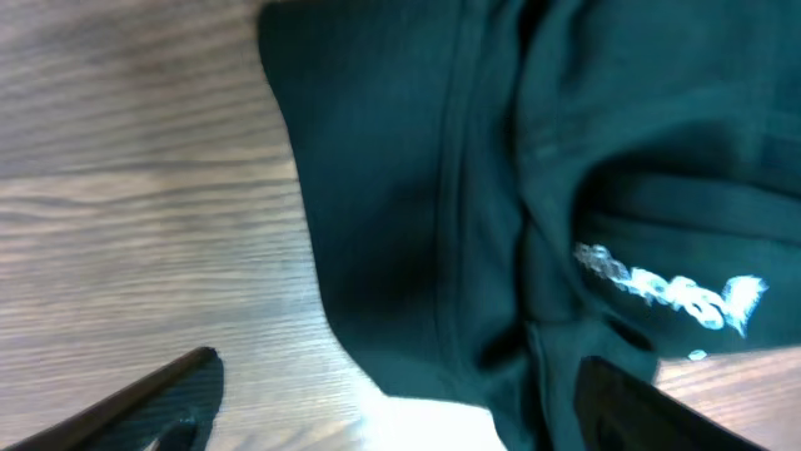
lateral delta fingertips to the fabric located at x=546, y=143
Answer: 4.6 cm right
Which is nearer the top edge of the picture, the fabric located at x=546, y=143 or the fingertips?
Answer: the fabric located at x=546, y=143
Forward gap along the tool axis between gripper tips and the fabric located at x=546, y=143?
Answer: 5.6 cm
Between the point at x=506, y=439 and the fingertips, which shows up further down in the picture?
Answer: the point at x=506, y=439
